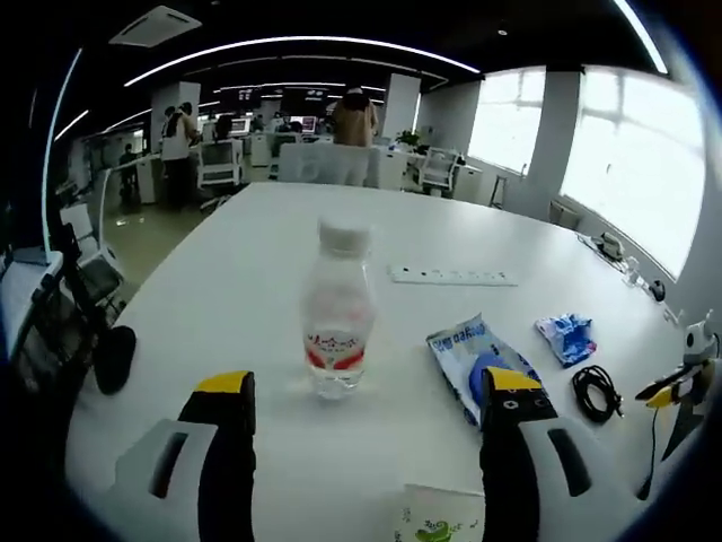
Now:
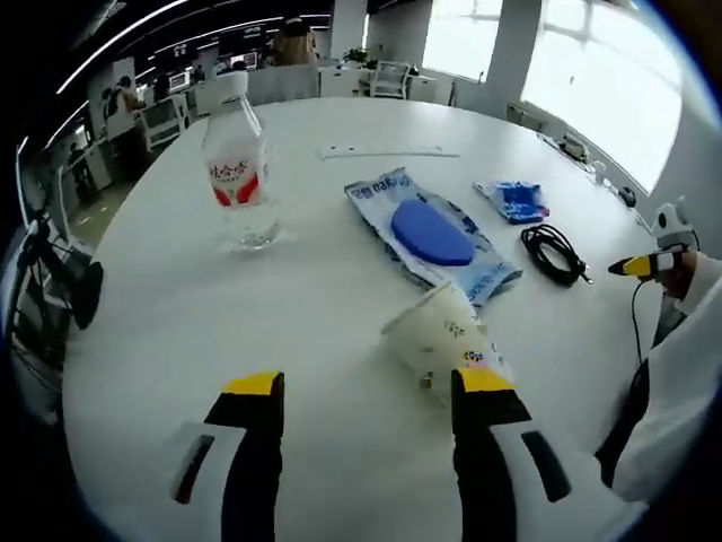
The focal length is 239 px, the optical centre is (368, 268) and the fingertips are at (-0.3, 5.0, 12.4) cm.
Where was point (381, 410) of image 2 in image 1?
out of view
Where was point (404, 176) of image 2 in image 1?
[481, 324]
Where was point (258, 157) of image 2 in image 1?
[369, 334]
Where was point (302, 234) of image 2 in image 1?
[382, 385]
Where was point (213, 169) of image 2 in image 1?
[314, 337]
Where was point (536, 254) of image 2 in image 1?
[583, 399]
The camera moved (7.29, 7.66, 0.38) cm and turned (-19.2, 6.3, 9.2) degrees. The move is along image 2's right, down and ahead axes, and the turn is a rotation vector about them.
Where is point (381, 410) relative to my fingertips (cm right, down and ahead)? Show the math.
Match in image 1: out of view, so can't triangulate
Estimated depth ≈ 15.1 cm
Right of the camera ≈ 1.0 cm
Down from the camera ≈ 10.3 cm
From the fingertips = (right, down, depth) − fingertips = (1.0, 10.3, 15.1) − (-0.3, 5.0, 12.4) = (1.3, 5.3, 2.7) cm
Between the fingers? no
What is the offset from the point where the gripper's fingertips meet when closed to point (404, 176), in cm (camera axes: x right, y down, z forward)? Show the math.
Match in image 1: (481, 324)
Lens distortion: too large to triangulate
Estimated depth ≈ 31.3 cm
Right of the camera ≈ 5.0 cm
Down from the camera ≈ -12.8 cm
From the fingertips = (right, down, depth) − fingertips = (5.0, -12.8, 31.3) − (-0.3, 5.0, 12.4) = (5.3, -17.8, 18.9) cm
Between the fingers? no
